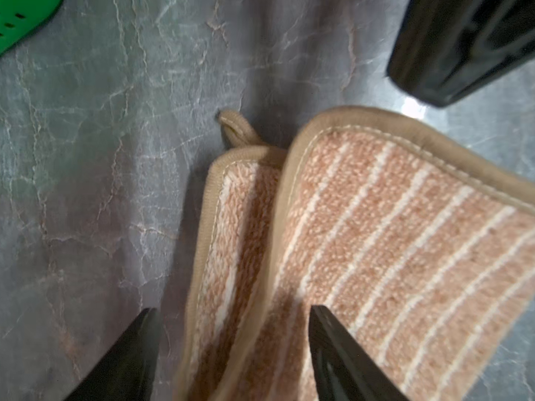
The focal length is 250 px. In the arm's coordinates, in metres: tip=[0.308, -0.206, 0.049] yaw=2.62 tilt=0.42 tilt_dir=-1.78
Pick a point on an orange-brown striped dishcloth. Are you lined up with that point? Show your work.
Orange-brown striped dishcloth: at (375, 223)
Where the gripper would land: (239, 296)
Offset right in the image ≈ 0.055 m
Offset up in the image ≈ 0.032 m
Image right, in the arm's axes = (cos(yaw), sin(yaw)) = (cos(2.62), sin(2.62)) = (-0.867, 0.498)
Image up, in the arm's axes = (-sin(yaw), cos(yaw)) = (-0.498, -0.867)
Move = offset right · image right + offset up · image up = 0.055 · (-0.867, 0.498) + 0.032 · (-0.498, -0.867) = (-0.064, 0.000) m
Target = tip + move = (0.308, -0.206) + (-0.064, 0.000) = (0.244, -0.206) m
Distance to move = √((-0.064)² + 0.000²) = 0.064 m
Lined up (within 0.02 m)? 0.064 ≥ 0.02, so no
